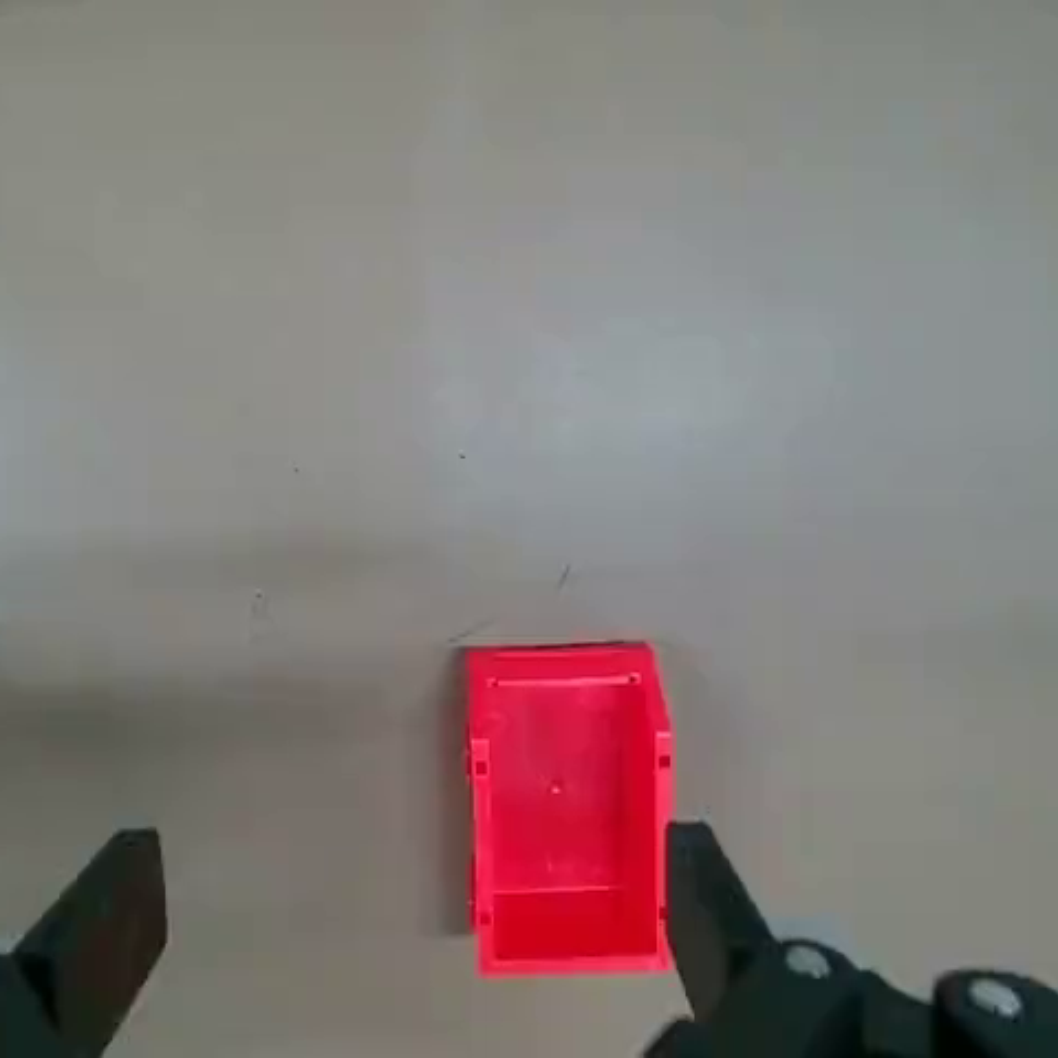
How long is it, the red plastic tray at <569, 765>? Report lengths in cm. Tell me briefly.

18.6 centimetres or so.

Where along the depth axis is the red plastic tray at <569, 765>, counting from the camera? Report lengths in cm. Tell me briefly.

Roughly 53.9 centimetres from the viewpoint.

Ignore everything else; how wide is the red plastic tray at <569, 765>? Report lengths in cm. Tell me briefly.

About 10.9 centimetres.

